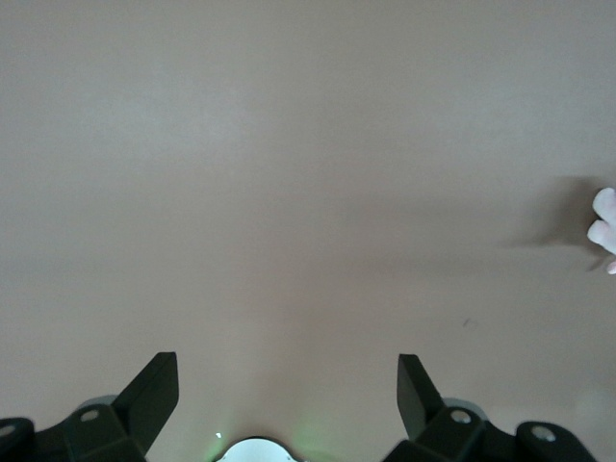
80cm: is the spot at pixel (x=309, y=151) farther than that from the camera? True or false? False.
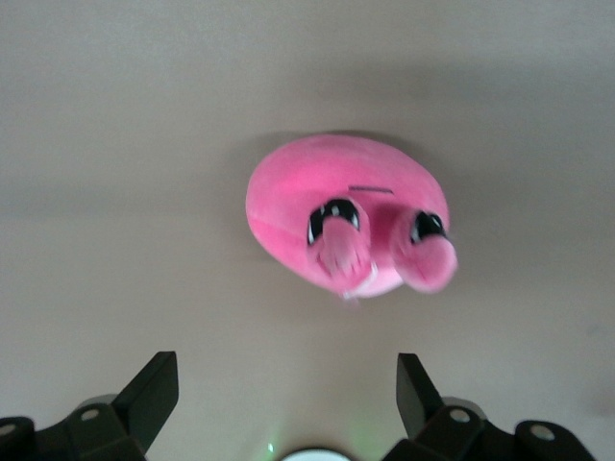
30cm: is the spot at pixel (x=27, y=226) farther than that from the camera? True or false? True.
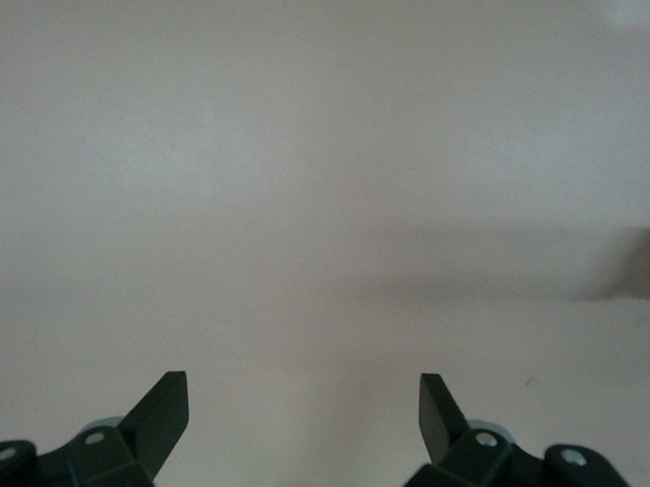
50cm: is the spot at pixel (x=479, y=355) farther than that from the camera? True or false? True.
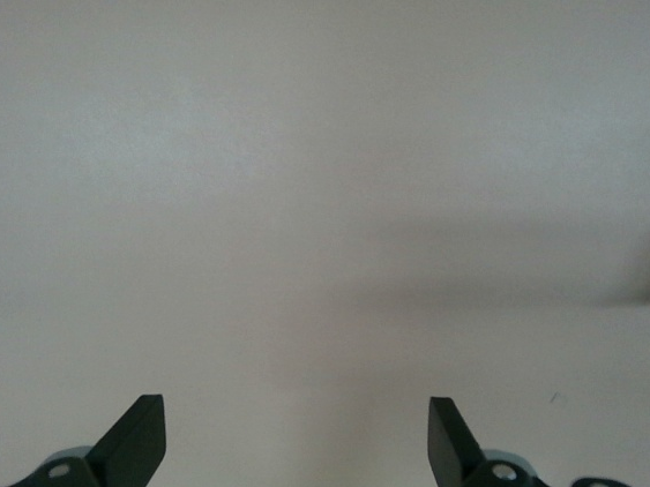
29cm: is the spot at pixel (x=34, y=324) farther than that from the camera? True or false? True.
